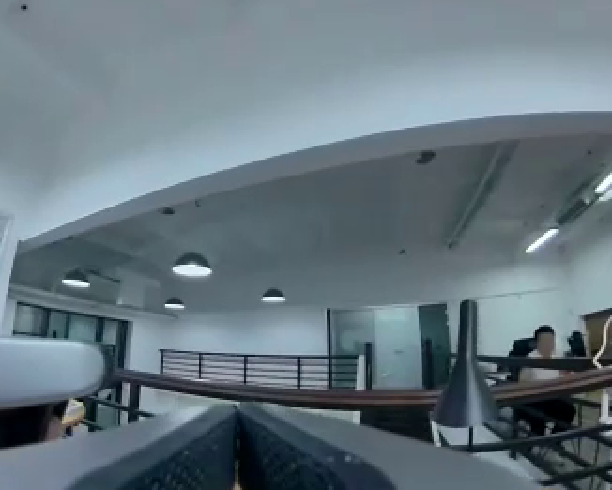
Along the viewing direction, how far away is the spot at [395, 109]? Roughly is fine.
1.4 m
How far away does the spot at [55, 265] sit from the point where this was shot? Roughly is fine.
3.9 m
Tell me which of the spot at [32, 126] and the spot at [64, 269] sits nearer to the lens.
the spot at [32, 126]
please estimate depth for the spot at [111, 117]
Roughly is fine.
2.2 m
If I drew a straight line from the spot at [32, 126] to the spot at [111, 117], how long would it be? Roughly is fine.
1.2 m
